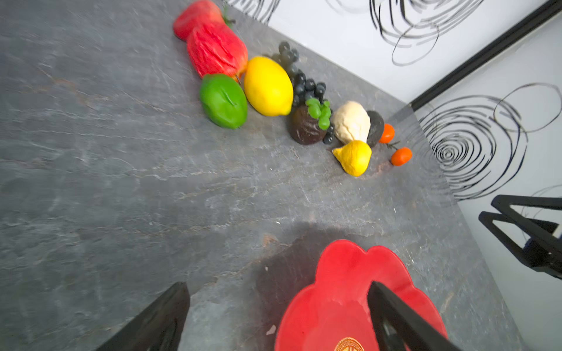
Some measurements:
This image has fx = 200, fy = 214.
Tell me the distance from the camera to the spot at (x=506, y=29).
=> about 21.7 inches
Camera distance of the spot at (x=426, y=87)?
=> about 27.4 inches
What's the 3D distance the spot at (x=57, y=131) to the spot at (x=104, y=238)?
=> about 4.0 inches
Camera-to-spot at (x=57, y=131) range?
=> about 6.9 inches
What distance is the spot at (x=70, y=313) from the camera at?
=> about 5.5 inches
